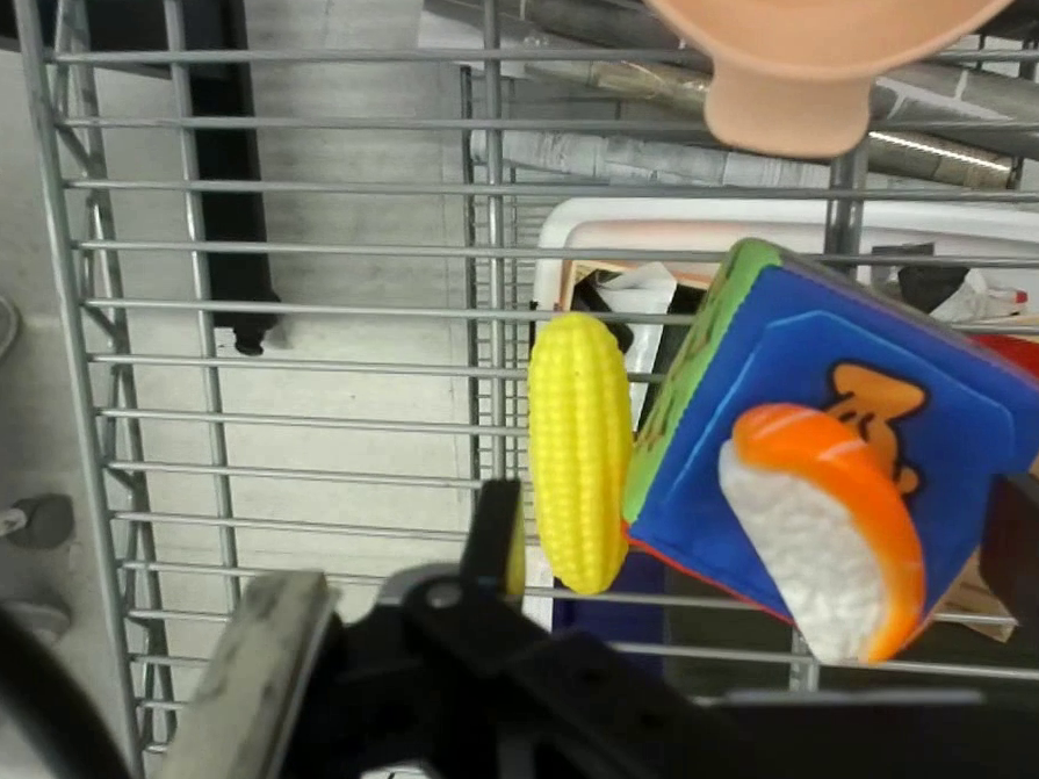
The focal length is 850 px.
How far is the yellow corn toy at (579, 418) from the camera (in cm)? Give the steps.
Real span ≈ 8.8 cm
Opposite edges: (577, 313), (583, 593)
Span in the image = √((583 − 577)² + (593 − 313)²) = 280 px
Depth = focal length × real span ÷ span in the image = 850 × 8.8 ÷ 280 = 26.7 cm
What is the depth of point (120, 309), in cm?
30.7
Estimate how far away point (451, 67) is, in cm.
86.4
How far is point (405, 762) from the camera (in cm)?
11.6
